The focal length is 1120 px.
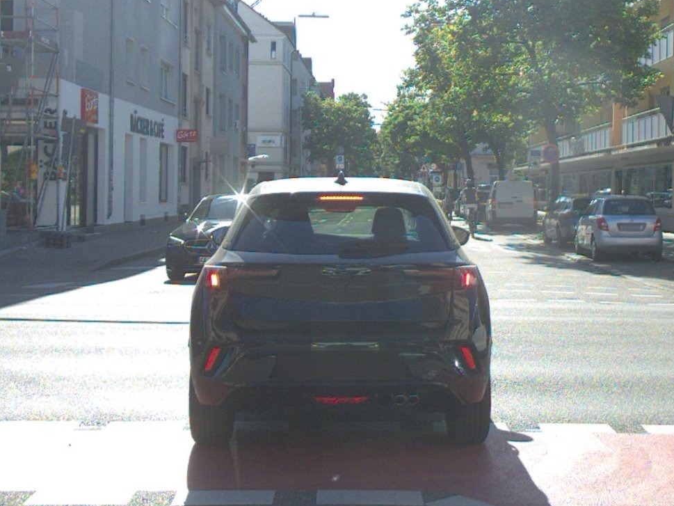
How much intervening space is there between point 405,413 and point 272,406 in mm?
1188

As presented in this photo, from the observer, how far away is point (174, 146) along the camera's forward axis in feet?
142

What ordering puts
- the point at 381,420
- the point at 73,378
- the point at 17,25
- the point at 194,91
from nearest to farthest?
the point at 381,420
the point at 73,378
the point at 17,25
the point at 194,91

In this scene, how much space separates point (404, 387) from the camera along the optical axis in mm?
6244

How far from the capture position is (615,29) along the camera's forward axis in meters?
33.8

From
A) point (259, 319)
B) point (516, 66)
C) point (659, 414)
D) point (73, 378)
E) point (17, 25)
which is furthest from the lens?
point (516, 66)

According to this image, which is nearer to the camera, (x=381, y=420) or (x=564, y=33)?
(x=381, y=420)

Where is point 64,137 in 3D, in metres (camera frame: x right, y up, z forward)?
(-6.66, 2.71, 27.71)

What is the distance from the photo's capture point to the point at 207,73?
170 feet

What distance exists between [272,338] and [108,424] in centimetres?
165

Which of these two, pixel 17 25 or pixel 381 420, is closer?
pixel 381 420

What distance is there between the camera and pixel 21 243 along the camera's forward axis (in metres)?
26.0

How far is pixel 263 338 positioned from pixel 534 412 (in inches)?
92.1

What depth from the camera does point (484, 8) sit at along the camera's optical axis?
3459 cm

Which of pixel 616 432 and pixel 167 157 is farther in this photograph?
pixel 167 157

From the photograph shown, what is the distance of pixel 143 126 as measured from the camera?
37.3 m

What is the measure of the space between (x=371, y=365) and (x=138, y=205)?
30.9m

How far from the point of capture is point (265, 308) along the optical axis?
628 cm

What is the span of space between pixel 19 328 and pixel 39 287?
242 inches

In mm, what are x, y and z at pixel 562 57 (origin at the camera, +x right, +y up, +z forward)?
(7469, 6184, 36727)

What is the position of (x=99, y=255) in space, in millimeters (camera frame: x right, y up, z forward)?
(-5281, -55, 25346)

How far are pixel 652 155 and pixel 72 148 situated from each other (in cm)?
2547

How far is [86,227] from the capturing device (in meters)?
30.8
